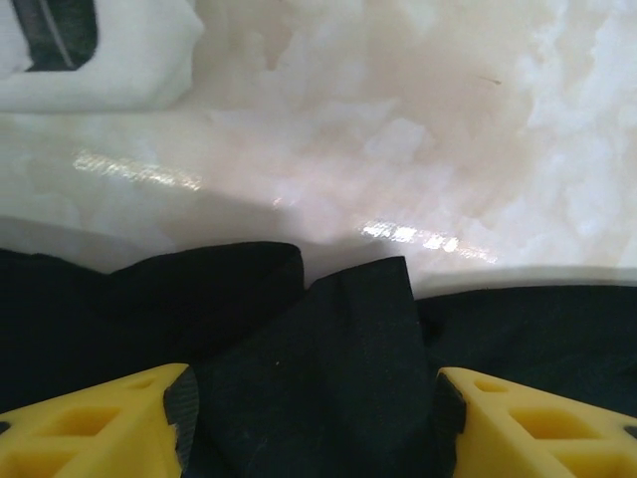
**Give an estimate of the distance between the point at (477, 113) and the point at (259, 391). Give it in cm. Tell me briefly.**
Looks like 12 cm.

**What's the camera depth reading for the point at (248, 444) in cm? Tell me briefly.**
Estimated at 12 cm.

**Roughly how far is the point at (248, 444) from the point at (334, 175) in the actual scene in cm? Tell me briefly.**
About 9 cm.

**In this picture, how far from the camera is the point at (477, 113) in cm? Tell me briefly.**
14 cm or so.

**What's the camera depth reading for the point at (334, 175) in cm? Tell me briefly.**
Somewhere near 13 cm.

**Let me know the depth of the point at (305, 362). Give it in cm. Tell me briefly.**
About 12 cm from the camera.

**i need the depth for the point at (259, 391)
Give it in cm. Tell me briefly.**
Looks like 12 cm.

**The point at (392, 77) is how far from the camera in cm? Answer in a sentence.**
The camera is 13 cm from the point at (392, 77).

